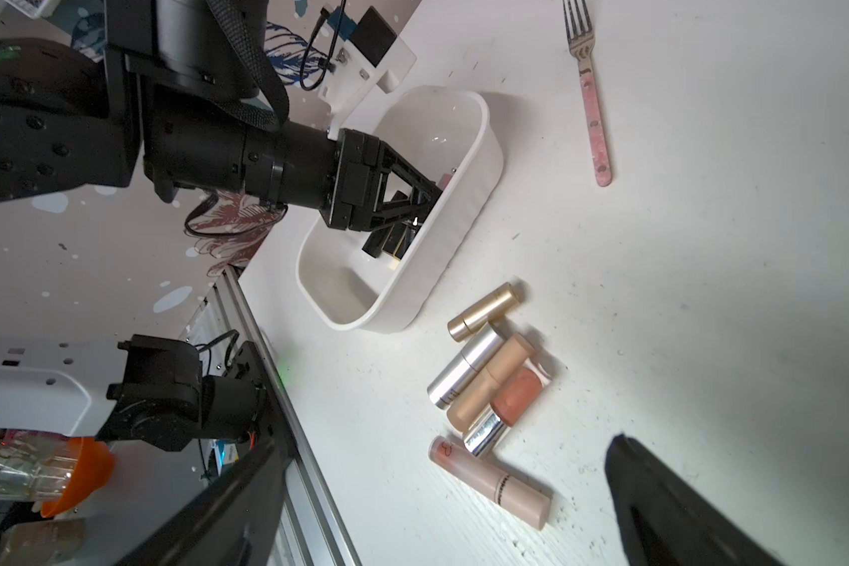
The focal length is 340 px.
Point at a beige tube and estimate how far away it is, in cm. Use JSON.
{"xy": [518, 498], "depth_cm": 21.4}
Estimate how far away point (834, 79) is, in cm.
22.0
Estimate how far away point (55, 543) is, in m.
0.512
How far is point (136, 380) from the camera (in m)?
0.310
